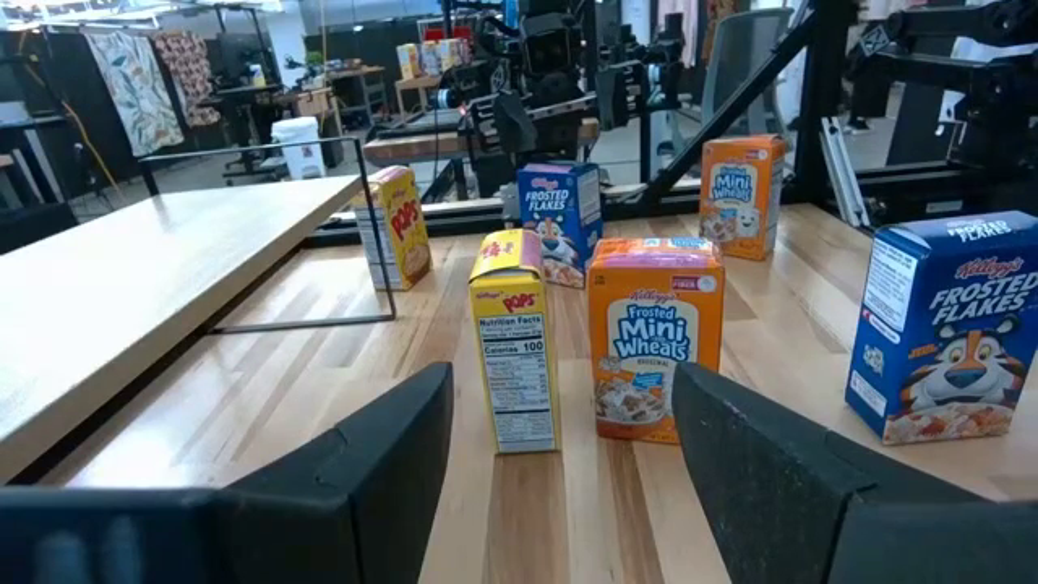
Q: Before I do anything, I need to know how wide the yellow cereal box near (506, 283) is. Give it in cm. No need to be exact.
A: 4
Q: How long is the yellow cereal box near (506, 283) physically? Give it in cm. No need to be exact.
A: 14
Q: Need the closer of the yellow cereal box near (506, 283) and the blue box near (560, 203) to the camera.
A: yellow cereal box
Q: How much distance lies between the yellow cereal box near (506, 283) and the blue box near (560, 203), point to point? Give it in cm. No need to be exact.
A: 25
